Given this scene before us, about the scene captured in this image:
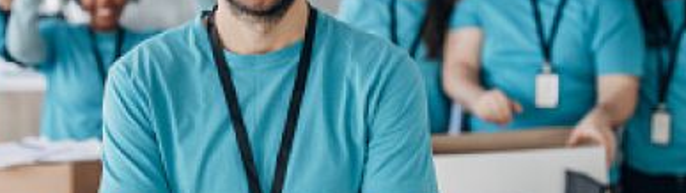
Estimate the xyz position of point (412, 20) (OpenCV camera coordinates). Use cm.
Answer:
(22, -24, 376)

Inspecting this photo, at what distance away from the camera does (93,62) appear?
3821 mm

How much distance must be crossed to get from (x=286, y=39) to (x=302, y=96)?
0.10 m

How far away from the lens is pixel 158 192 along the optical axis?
173 centimetres

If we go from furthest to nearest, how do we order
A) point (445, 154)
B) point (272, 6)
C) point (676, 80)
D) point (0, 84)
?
point (0, 84)
point (676, 80)
point (445, 154)
point (272, 6)

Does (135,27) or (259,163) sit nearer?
(259,163)

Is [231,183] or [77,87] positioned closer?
[231,183]

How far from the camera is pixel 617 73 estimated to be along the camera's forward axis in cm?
325

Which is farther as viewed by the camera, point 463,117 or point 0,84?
point 0,84

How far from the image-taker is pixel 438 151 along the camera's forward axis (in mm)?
2744

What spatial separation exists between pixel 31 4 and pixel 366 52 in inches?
83.7

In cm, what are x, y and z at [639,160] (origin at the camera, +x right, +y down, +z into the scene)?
(87, 19, 348)

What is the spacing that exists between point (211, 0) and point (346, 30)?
2204 millimetres

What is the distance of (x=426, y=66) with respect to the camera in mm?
3704

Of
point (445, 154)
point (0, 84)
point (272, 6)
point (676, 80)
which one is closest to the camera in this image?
point (272, 6)

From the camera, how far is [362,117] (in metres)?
1.74

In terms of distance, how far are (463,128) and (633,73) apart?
1.93 ft

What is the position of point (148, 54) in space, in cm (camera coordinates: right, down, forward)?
(-30, -6, 177)

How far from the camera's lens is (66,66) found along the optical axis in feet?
12.6

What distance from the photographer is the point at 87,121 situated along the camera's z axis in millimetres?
3778

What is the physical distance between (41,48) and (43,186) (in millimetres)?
1126

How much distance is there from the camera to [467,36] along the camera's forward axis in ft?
11.5

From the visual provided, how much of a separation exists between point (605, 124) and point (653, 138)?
1.73 ft
